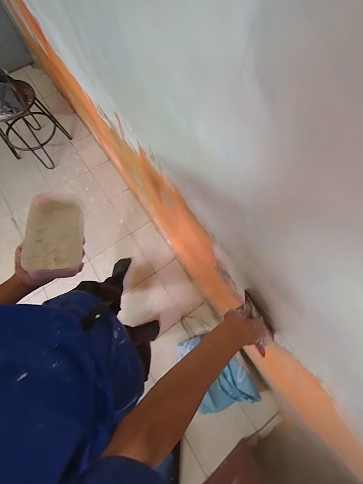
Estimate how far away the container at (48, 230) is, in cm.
51.1
